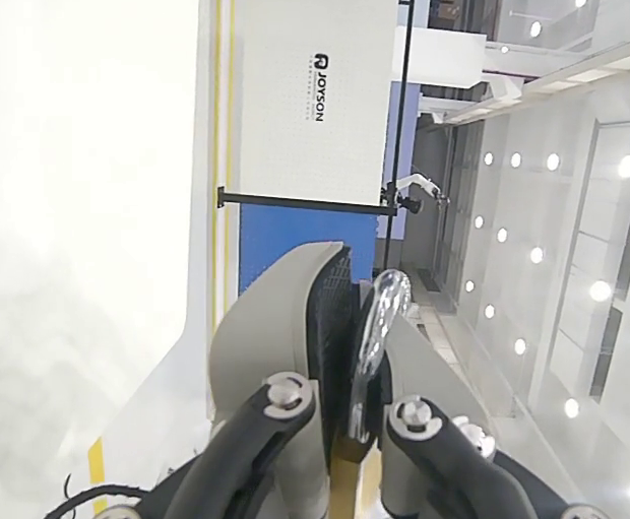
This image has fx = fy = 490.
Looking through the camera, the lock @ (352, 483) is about 12 centimeters away.
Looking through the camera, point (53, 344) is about 41 centimeters away.
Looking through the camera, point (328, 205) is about 329 centimeters away.
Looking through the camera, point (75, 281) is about 43 centimeters away.
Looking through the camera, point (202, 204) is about 315 centimeters away.
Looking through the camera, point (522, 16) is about 670 centimeters away.
